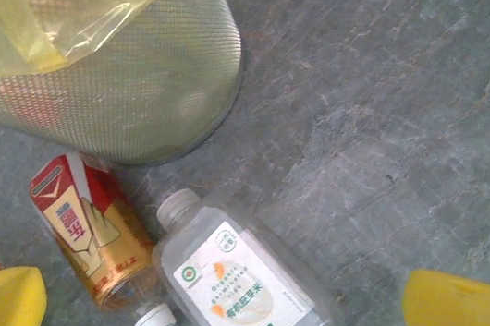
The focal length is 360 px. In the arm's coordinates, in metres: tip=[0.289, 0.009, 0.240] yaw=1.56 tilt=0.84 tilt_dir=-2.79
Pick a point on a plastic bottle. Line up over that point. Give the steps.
Plastic bottle: at (257, 304)
Spot straight below the gripper: (323, 272)
Offset right in the picture ~ -0.041 m
Offset up in the picture ~ -0.020 m
Picture right, in the arm's axes = (cos(yaw), sin(yaw)) = (cos(1.56), sin(1.56)) = (0.011, 1.000)
Picture up, in the arm's axes = (-sin(yaw), cos(yaw)) = (-1.000, 0.011)
Move = offset right * picture right + offset up * picture up = -0.041 * (0.011, 1.000) + (-0.020) * (-1.000, 0.011) = (0.020, -0.041) m
Goal = tip + move = (0.289, 0.009) + (0.020, -0.041) = (0.309, -0.032) m
Length of the move = sqrt(0.020**2 + (-0.041)**2) = 0.046 m
Already lined up (within 0.02 m)? 0.046 >= 0.02, so no
